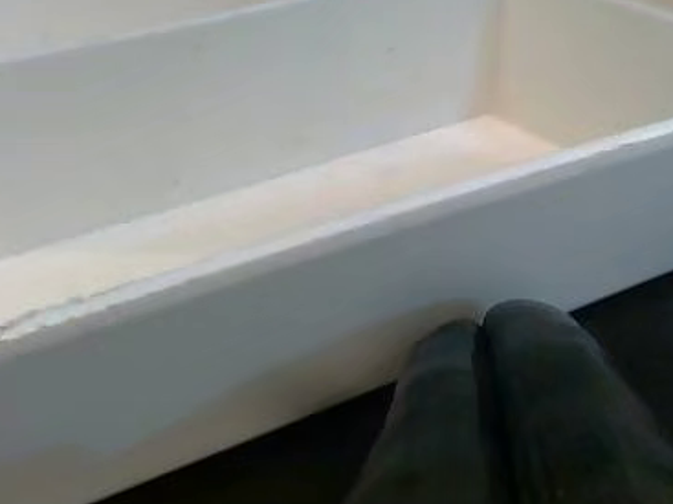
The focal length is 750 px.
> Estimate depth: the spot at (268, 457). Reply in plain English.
Its depth is about 0.100 meters.
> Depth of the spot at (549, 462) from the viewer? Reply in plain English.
0.060 meters.
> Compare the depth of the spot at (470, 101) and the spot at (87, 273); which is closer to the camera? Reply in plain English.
The closer one is the spot at (87, 273).
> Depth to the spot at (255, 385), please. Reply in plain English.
I'd say 0.090 meters.
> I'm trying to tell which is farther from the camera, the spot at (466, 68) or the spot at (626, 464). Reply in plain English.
Looks like the spot at (466, 68).
